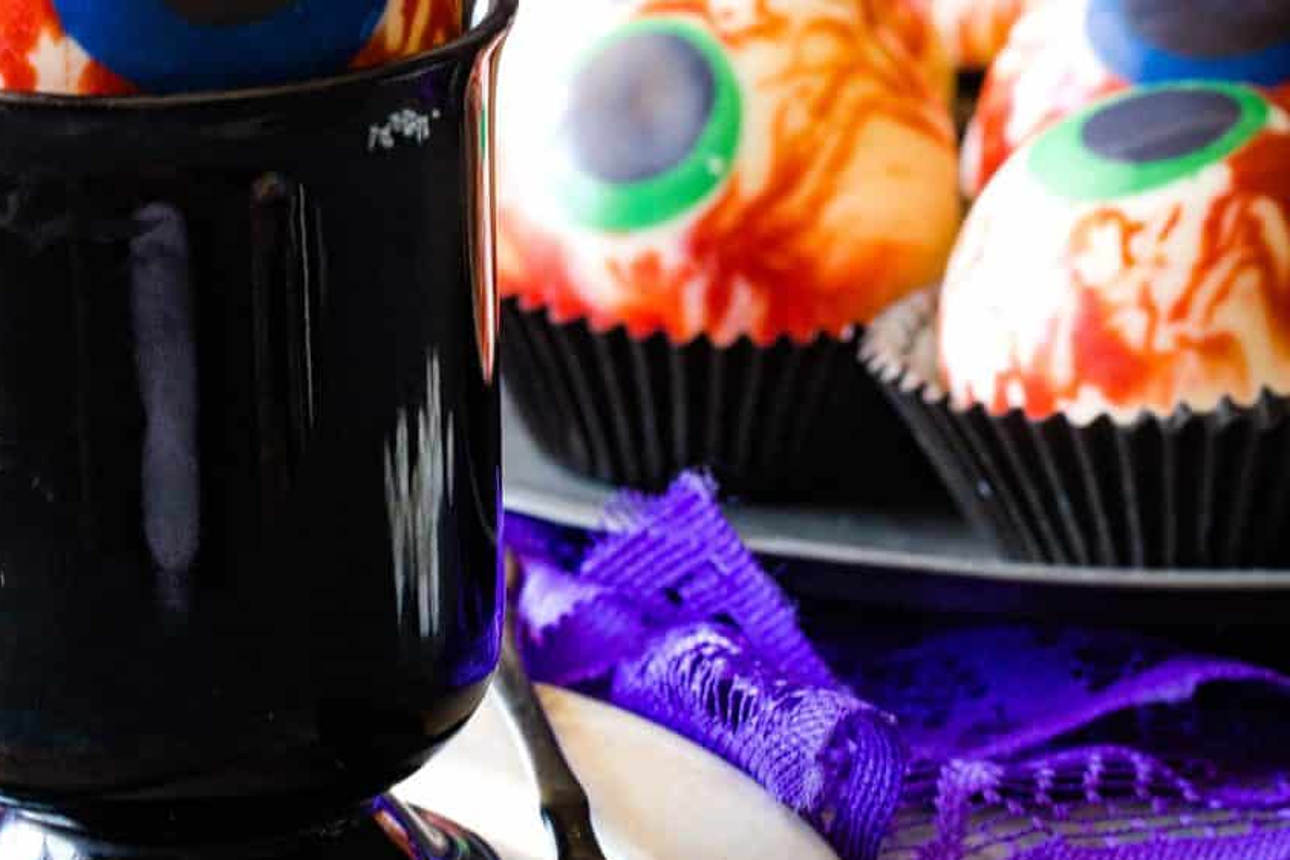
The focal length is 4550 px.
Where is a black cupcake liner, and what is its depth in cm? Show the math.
Pixel: (704, 409)
Edge pixels: (501, 371), (920, 459)
Apparent span = √((920 - 501)² + (459 - 371)²) = 428 px
Real span ≈ 6.9 cm
Distance = focal length × real span / apparent span = 4550 × 6.9 / 428 = 73.4 cm
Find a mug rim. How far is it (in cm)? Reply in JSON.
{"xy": [162, 101], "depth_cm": 51.2}
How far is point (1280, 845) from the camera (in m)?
0.597
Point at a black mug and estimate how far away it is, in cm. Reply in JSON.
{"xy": [138, 459], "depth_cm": 52.4}
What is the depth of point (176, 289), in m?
0.521
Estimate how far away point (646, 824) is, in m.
0.574
